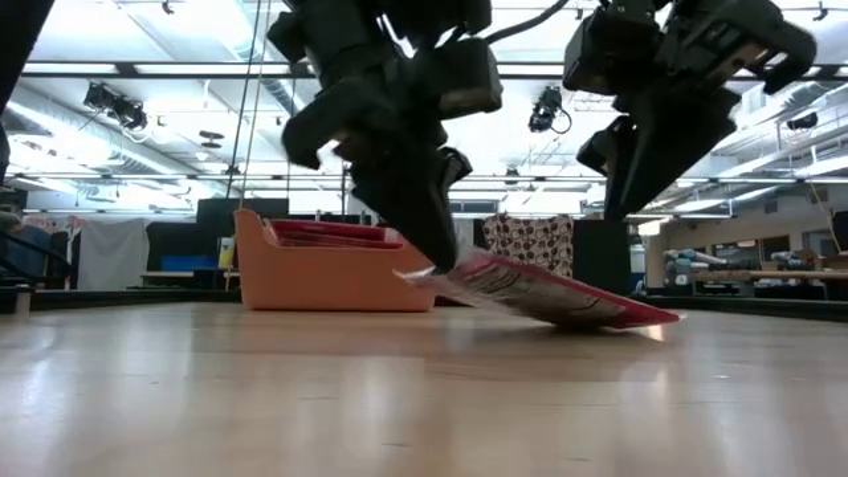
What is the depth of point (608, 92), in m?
0.333
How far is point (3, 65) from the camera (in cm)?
37.4
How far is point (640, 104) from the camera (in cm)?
28.0
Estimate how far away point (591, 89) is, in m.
0.333
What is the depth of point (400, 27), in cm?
30.2
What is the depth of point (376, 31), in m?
0.294
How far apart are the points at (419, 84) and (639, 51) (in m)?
0.156
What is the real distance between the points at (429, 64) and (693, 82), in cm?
16.1
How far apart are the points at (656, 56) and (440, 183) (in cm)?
16.7
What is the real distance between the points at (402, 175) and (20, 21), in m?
0.379
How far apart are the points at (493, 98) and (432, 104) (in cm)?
3.9
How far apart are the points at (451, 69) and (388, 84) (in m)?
0.039
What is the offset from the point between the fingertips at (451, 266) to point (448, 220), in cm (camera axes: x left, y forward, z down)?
0.1, 0.8, -3.0
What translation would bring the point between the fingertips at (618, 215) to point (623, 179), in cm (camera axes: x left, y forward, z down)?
-1.3, 2.0, -2.7
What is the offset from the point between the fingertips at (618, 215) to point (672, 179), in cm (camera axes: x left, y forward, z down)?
-2.7, -1.6, -2.2
